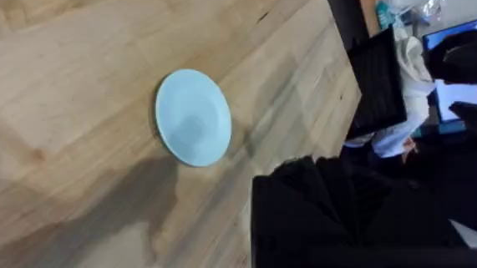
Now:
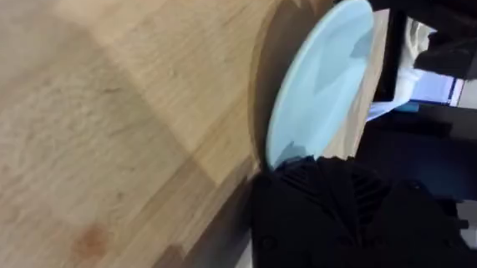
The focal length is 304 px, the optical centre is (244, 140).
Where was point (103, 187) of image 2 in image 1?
[42, 136]
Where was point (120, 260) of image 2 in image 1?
[53, 165]
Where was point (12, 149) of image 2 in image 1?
[8, 119]
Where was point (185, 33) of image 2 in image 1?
[76, 85]
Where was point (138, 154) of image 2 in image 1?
[57, 127]
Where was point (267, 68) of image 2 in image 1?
[144, 97]
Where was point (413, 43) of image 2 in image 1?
[408, 67]
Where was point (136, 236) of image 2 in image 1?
[61, 159]
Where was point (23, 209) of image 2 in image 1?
[13, 136]
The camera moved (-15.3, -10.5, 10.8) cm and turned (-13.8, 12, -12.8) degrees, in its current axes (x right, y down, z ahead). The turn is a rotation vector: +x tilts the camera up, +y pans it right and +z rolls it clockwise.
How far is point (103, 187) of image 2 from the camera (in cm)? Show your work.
Match in image 1: (42, 136)
Lens distortion: small
Without the rotation = (42, 136) rotated by (13.8, -12, 12.8) degrees = (-66, -13)
Parallax in y = -13 - 187 = -200 px
Pixels from centre = -13 - 140 = -153 px
Depth = (focal length * move down - pixels from centre * move ahead) / parallax = (304 * (-10.5) - (-153) * 10.8) / (-200) = (-3192 - (-1652.4)) / (-200) = -1539.6 / (-200) = 7.7 cm
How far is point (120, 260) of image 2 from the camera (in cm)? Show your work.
Match in image 1: (53, 165)
Lens distortion: small
Without the rotation = (53, 165) rotated by (13.8, -12, 12.8) degrees = (-51, 29)
Parallax in y = 29 - 260 = -231 px
Pixels from centre = 29 - 140 = -111 px
Depth = (focal length * move down - pixels from centre * move ahead) / parallax = (304 * (-10.5) - (-111) * 10.8) / (-231) = (-3192 - (-1198.8)) / (-231) = -1993.2 / (-231) = 8.6 cm
